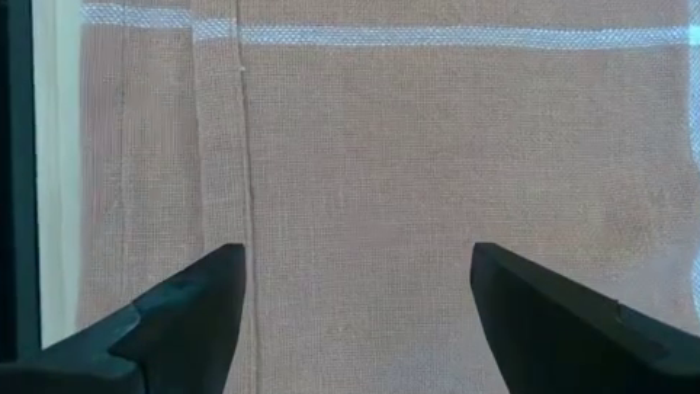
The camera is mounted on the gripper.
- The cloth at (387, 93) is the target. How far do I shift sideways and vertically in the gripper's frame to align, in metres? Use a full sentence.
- To line the gripper up with the cloth at (387, 93) in its own frame, it should move 0.011 m right and 0.028 m up.
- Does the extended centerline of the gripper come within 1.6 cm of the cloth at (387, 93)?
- No
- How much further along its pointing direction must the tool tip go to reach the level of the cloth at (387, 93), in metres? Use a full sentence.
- The approach depth from the fingertips to the cloth at (387, 93) is about 0.063 m.
